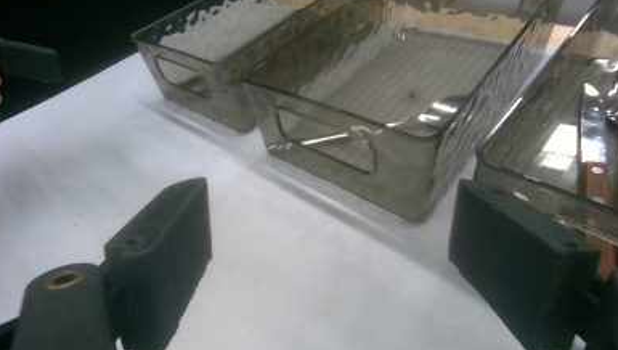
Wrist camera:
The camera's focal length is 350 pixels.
**Give me the depth of the point at column 424, row 278. (Unit: centimeters) Roughly is fine. Number only.**
21

**I need the depth offset of the point at column 480, row 109 relative to the point at column 551, row 307, please. (Unit: centimeters) Roughly is fine. Number only.**
16

**Report the depth value at the point at column 146, row 5. (Unit: centimeters) Roughly is fine. Number only.**
55

**Give the 3D distance separating the point at column 146, row 5 and the point at column 93, row 45. (Unit: centimeters) Roughly is fine. Number only.**
11

**Depth of the point at column 122, row 36 from the viewer in centimeters? Roughly is fine. Number only.**
56

**Of the point at column 93, row 45 and the point at column 551, row 69, which is a longer way from the camera?**
point at column 93, row 45

**How far do you reckon the point at column 480, row 109 is from the point at column 122, row 36 in centimeters? Roughly is fine. Number only.**
56

